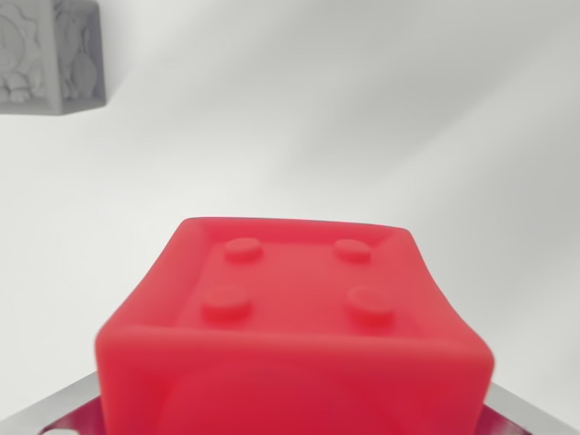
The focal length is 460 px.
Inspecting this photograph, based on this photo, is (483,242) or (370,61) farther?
(483,242)

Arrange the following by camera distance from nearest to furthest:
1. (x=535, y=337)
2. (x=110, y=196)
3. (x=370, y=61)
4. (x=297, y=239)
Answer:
(x=297, y=239) < (x=370, y=61) < (x=110, y=196) < (x=535, y=337)

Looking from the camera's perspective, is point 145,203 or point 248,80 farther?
point 145,203

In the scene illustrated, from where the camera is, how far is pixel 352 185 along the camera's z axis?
0.273m

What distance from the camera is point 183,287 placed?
0.078m

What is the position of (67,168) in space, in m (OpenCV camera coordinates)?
(-0.129, -0.028, 0.274)

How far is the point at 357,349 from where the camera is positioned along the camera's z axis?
0.066 meters

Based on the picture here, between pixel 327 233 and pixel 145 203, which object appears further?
pixel 145 203

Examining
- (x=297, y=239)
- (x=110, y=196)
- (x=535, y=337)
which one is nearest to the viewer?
(x=297, y=239)

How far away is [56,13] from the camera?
206 millimetres

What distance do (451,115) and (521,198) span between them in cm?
6.7

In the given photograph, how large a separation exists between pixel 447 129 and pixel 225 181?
0.130m

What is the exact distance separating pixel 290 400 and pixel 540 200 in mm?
256

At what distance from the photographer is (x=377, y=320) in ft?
0.230

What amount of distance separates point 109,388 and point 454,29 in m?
0.245

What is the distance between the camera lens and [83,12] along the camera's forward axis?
231 millimetres

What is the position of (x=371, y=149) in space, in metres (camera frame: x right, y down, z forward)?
(0.047, -0.039, 0.267)

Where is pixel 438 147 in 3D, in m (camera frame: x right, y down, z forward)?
(0.085, -0.040, 0.266)

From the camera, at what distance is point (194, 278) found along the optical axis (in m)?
0.082

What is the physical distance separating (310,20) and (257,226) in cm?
18.1

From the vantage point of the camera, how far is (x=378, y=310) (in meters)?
0.070

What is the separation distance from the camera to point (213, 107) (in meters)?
0.262

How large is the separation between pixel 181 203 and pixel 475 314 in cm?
19.8
